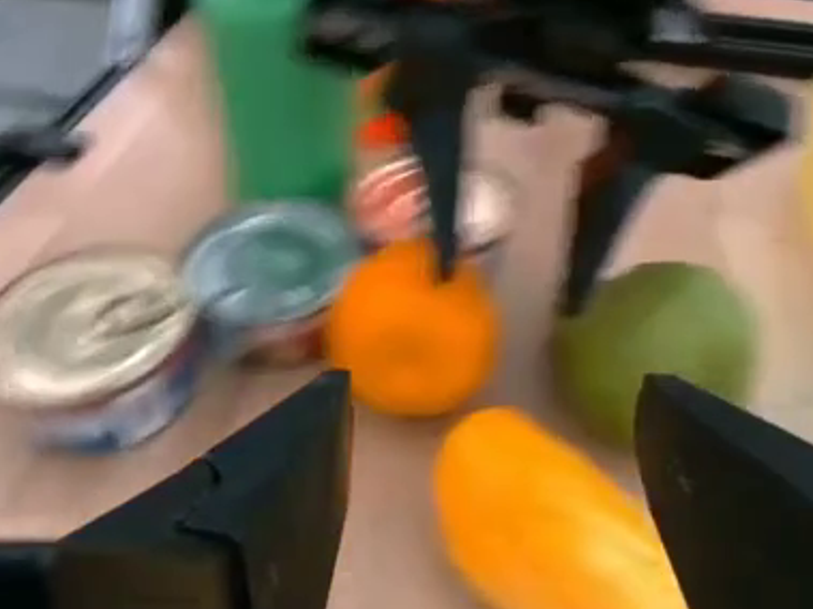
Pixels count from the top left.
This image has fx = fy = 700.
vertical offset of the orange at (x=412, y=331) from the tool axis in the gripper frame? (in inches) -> 2.2 down
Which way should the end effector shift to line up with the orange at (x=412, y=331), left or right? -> left
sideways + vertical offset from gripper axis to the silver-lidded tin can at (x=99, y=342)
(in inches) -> 5.6 left; 2.6 down
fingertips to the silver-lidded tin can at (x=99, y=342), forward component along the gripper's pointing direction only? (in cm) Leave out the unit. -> 15.7
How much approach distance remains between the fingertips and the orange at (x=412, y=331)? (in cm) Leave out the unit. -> 14.8
